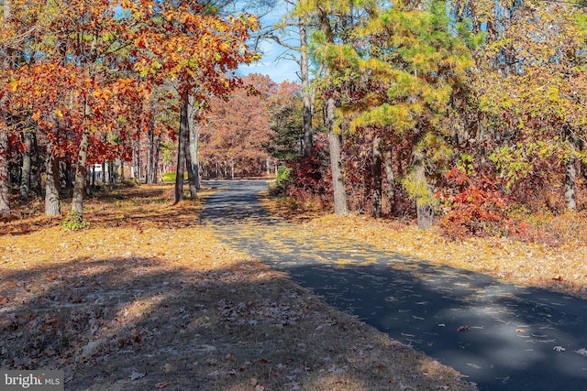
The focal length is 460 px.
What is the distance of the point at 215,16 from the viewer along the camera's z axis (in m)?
12.9

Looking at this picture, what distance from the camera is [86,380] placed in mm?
4711

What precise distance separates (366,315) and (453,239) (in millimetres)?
6672

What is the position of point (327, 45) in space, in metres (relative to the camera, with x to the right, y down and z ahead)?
(1.02, -4.45, 13.61)

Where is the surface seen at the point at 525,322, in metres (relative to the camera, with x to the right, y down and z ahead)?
(3.01, 1.66, 5.97)

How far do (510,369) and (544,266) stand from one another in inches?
214

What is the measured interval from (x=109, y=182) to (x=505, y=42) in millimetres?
35648

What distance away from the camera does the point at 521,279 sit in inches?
329

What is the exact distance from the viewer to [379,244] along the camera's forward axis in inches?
503

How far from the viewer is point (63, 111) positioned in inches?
603

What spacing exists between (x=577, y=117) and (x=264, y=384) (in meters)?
11.7

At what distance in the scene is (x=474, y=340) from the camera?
17.6ft

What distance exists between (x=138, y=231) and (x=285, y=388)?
11900 mm

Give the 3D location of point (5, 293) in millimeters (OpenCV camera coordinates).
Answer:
(-4839, 1652, 7742)

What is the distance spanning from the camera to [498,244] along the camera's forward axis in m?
11.3

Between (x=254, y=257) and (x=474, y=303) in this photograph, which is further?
(x=254, y=257)

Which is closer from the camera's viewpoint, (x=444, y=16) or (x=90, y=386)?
(x=90, y=386)

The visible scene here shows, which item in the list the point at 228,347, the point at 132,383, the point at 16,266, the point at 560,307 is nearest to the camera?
the point at 132,383

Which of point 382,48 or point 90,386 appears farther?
point 382,48

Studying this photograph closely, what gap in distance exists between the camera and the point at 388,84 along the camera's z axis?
1432cm

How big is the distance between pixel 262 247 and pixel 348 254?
2.42m

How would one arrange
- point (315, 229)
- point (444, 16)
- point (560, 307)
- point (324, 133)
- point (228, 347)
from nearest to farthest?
point (228, 347)
point (560, 307)
point (444, 16)
point (315, 229)
point (324, 133)

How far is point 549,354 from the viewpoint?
4.93m
